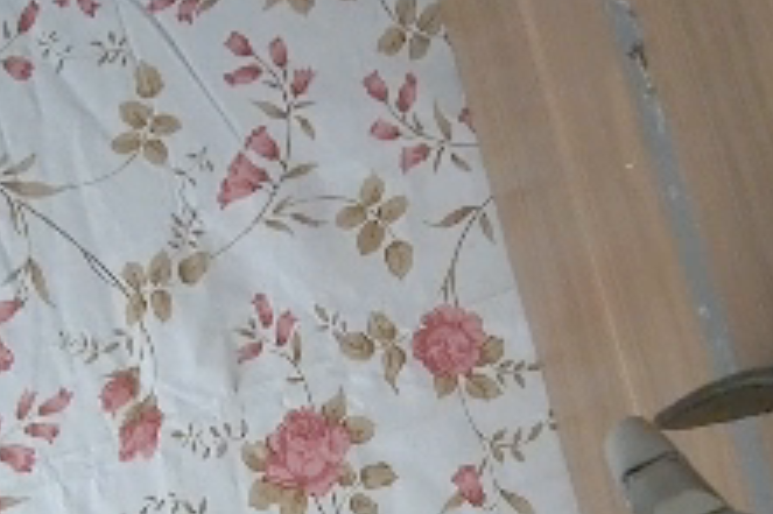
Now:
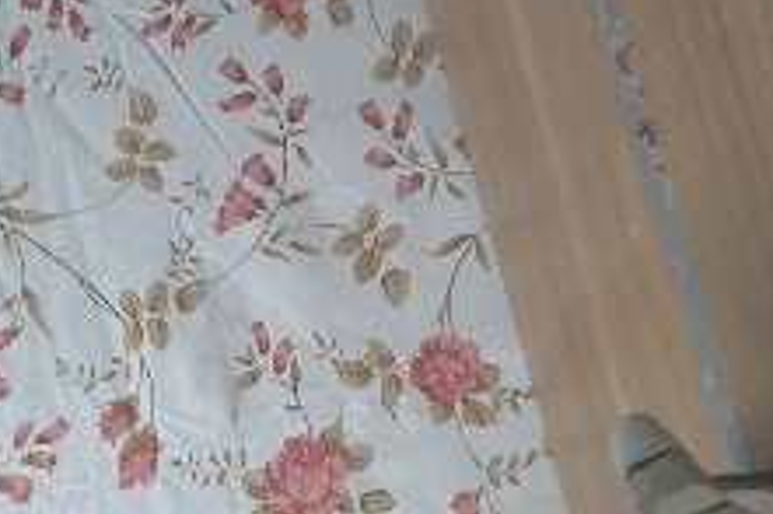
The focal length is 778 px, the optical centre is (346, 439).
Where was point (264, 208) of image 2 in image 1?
[267, 180]
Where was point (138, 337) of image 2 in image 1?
[140, 309]
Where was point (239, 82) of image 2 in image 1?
[244, 55]
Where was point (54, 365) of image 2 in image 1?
[57, 336]
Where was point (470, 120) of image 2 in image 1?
[474, 90]
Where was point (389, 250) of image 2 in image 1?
[393, 221]
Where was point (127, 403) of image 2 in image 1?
[129, 375]
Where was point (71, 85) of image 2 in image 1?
[78, 60]
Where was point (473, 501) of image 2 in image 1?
[476, 476]
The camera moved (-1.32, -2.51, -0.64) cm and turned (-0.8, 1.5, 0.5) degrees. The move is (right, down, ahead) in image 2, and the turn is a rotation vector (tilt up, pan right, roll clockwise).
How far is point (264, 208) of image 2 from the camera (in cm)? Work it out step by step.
Match in image 1: (267, 180)
Lens distortion: small, but non-square pixels can throw off triangulation
Depth by eye ≈ 55.3 cm
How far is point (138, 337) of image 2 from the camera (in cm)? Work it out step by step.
Match in image 1: (140, 309)
Lens distortion: small, but non-square pixels can throw off triangulation
Depth by eye ≈ 55.1 cm
